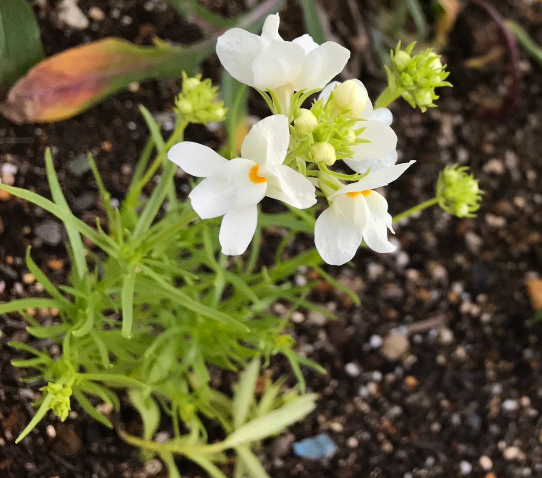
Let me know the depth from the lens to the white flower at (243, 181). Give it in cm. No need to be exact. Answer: 11 cm
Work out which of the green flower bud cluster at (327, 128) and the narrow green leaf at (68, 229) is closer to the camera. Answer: the green flower bud cluster
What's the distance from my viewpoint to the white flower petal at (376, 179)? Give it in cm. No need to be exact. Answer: 11 cm
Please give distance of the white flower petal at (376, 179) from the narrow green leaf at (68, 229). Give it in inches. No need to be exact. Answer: 2 in
